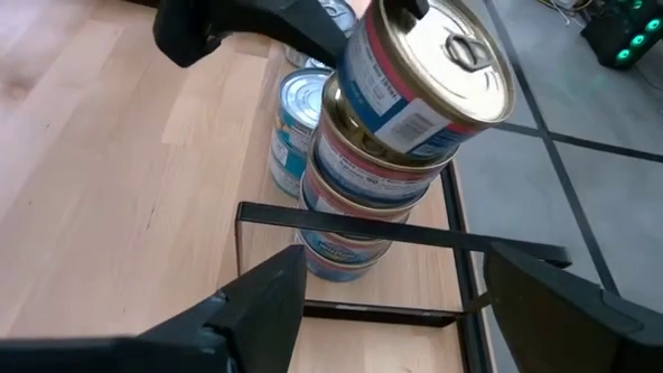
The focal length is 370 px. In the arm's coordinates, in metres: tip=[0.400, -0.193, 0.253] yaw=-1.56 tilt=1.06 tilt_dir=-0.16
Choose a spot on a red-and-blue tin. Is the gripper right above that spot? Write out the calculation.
Red-and-blue tin: pixel (420, 78)
Going straight down, the gripper lands: below the picture
Error right in the picture ≈ 0.011 m
Error up in the picture ≈ 0.078 m
Picture right, in the arm's axes = (cos(yaw), sin(yaw)) = (cos(-1.56), sin(-1.56)) = (0.011, -1.000)
Picture up, in the arm's axes = (-sin(yaw), cos(yaw)) = (1.000, 0.011)
Move = error right × picture right + error up × picture up = 0.011 × (0.011, -1.000) + 0.078 × (1.000, 0.011) = (0.078, -0.010) m
New position = tip + move = (0.400, -0.193) + (0.078, -0.010) = (0.478, -0.203) m
Distance to move = √(0.078² + (-0.010)²) = 0.079 m
Lined up (within 0.02 m)? 0.079 ≥ 0.02, so no
